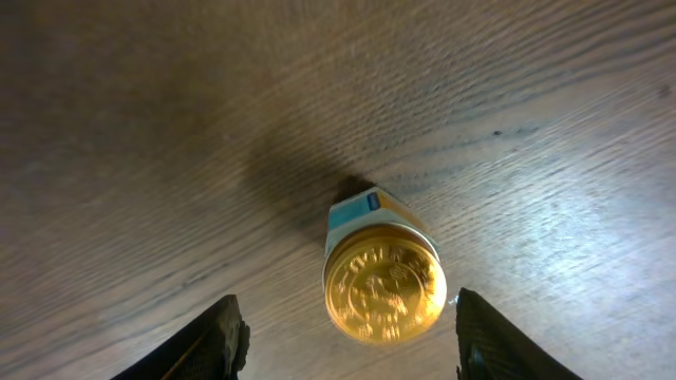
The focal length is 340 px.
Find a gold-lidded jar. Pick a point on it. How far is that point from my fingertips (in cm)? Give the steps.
Where the fingertips would meet: pixel (334, 314), depth ≈ 9.5 cm
Gold-lidded jar: pixel (383, 279), depth ≈ 10.5 cm
Forward = object depth − fingertip depth = 10.5 − 9.5 = 1.0 cm
Right of the fingertips ≈ 1.5 cm
Down from the fingertips ≈ -0.7 cm
Straight-line distance = √(forward² + right² + down²) = √(1.0² + 1.5² + (-0.7)²) = 1.9 cm
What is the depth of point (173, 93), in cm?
14.2
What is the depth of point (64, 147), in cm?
14.9
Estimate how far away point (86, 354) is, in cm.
17.9
